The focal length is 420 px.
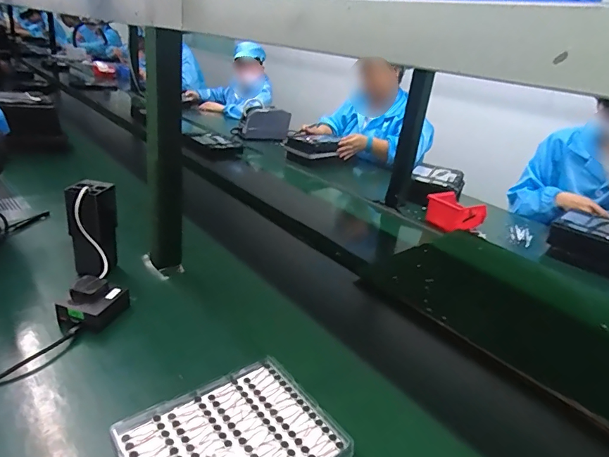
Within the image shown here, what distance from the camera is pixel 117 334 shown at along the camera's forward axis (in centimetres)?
60.2

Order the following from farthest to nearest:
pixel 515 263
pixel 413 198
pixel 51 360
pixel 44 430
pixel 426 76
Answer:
pixel 413 198
pixel 426 76
pixel 515 263
pixel 51 360
pixel 44 430

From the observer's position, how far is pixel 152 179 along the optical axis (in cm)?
71.7

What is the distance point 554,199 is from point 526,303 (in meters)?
0.62

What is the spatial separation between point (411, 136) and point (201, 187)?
61.6 centimetres

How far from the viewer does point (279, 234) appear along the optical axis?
4.533 ft

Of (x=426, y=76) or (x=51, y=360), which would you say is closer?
(x=51, y=360)

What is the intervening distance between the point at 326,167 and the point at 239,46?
1.00 metres

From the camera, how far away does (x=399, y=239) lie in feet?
3.90

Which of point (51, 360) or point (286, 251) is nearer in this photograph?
point (51, 360)

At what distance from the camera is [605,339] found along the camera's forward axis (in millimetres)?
734

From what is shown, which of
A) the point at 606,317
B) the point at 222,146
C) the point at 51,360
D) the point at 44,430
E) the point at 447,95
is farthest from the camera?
the point at 447,95

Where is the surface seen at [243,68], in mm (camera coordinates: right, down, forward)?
(-328, -856, 2212)

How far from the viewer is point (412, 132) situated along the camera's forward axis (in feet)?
3.53

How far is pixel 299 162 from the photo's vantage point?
1.52m

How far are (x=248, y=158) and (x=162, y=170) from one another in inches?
38.21

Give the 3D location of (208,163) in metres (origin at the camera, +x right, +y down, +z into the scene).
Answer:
(-0.346, -0.237, 1.498)

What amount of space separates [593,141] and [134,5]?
49.17 inches

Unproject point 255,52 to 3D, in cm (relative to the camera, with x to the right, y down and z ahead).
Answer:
(-25.2, -90.1, 211.4)

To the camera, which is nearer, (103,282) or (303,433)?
(303,433)

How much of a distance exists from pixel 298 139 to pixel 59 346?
112.3 centimetres

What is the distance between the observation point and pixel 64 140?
1.25 meters

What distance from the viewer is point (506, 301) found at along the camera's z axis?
814 mm
